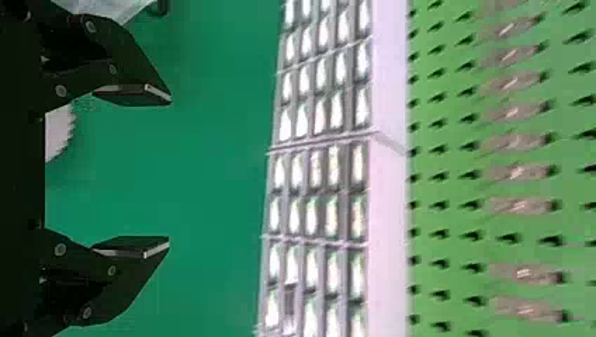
From where the picture was taken, pixel (302,44) is about 59.8 cm away.
Comparing pixel (404,108) and pixel (492,246), the smaller distance from the camera belongs to pixel (492,246).
Of pixel (319,288) and pixel (339,16), the one sitting further away is pixel (339,16).
Straight-line distance, pixel (319,288) to pixel (302,44): 45.3 cm.
The range from the camera to pixel (494,32) is 52.2 cm.
Pixel (409,90) is at a depth of 60.4 cm.
